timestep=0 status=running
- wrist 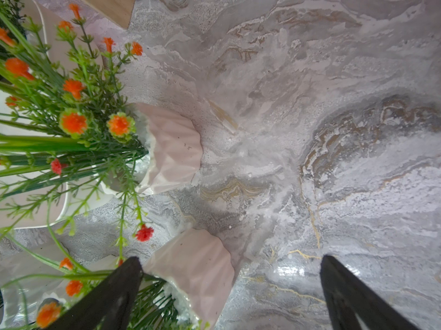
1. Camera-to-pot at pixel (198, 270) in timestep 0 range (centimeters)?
17.4cm.
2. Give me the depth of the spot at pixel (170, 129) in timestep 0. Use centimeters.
17.8cm.
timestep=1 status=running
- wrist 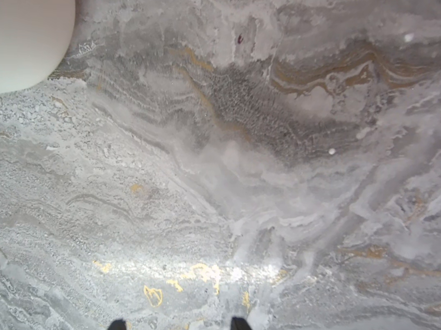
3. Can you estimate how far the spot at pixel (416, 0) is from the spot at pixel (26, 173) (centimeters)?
25.2cm.
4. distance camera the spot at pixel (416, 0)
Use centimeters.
16.0cm.
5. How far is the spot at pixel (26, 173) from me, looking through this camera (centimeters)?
18.1cm.
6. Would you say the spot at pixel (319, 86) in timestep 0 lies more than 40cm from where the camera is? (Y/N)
N.
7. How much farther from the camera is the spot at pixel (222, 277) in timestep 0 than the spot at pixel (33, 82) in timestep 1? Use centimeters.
4.3cm.
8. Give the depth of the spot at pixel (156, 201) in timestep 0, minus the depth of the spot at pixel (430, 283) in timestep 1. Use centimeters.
8.2cm.
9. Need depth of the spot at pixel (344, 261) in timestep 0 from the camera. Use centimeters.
17.8cm.
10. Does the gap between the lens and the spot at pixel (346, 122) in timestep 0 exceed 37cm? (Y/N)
N.
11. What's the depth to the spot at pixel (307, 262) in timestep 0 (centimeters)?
19.1cm.
